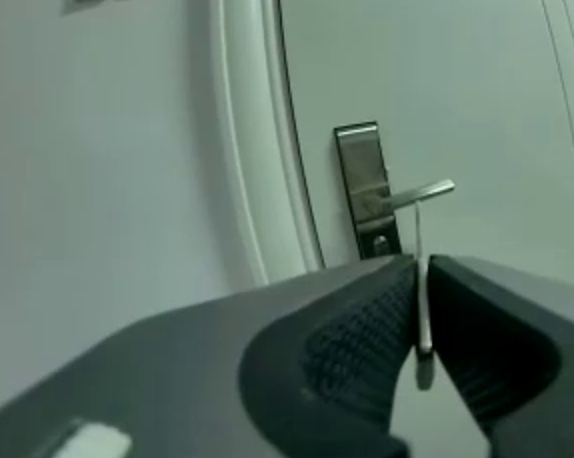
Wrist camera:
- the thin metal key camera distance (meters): 0.088
